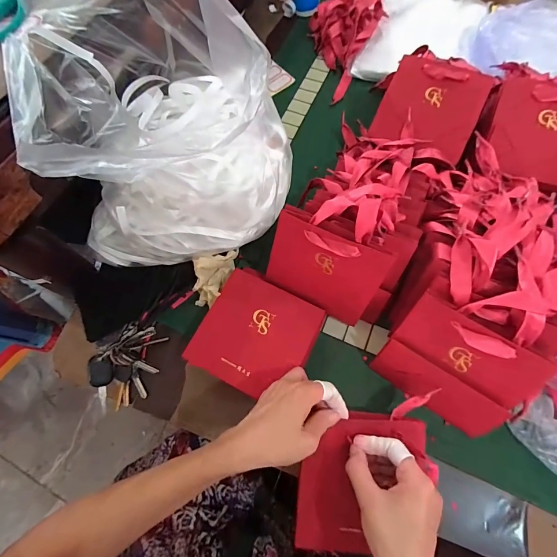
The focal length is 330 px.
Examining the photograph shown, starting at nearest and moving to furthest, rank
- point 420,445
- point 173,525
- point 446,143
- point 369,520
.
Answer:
point 369,520
point 420,445
point 173,525
point 446,143

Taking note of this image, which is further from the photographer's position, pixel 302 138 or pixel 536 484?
pixel 302 138

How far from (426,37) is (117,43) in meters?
0.557

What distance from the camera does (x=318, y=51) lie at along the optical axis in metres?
0.649

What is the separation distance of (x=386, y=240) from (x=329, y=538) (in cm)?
33.5

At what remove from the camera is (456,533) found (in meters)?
0.397

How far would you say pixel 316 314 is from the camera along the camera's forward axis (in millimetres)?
454

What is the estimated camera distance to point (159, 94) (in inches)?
14.96

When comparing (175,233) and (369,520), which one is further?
(175,233)

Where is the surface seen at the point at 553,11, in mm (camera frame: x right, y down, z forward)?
(483, -472, 570)

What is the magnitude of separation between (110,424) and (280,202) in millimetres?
804

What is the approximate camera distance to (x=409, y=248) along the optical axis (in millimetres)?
390

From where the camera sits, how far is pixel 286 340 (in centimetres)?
44.0

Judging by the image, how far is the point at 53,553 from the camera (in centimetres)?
28.9

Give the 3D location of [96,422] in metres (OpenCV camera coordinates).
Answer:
(-0.485, 0.378, 0.883)

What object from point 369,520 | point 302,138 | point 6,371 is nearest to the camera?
point 369,520

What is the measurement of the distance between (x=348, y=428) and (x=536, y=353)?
0.694 feet

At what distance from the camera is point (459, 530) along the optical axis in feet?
1.304

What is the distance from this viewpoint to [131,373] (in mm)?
449

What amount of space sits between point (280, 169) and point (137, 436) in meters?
0.807

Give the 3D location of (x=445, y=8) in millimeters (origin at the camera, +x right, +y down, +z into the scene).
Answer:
(323, -527, 623)

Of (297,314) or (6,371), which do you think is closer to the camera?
(297,314)

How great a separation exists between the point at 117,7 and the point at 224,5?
0.672ft
